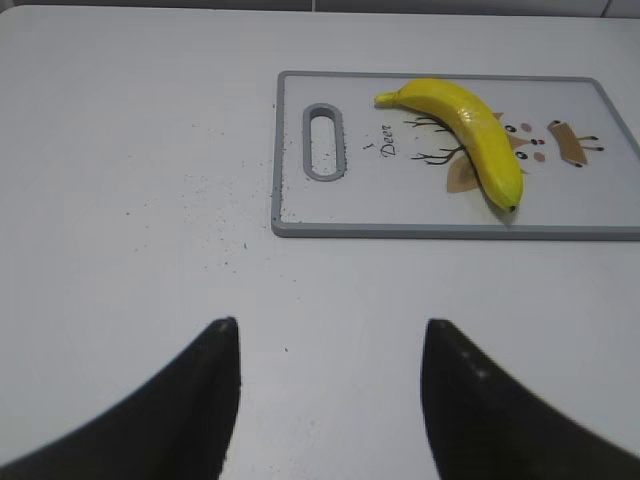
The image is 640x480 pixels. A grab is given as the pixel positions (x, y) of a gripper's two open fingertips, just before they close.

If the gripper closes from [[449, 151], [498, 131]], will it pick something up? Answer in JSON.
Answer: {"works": true}

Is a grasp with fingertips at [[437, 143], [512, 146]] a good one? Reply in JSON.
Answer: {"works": true}

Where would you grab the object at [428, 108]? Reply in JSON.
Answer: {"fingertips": [[426, 137], [505, 126]]}

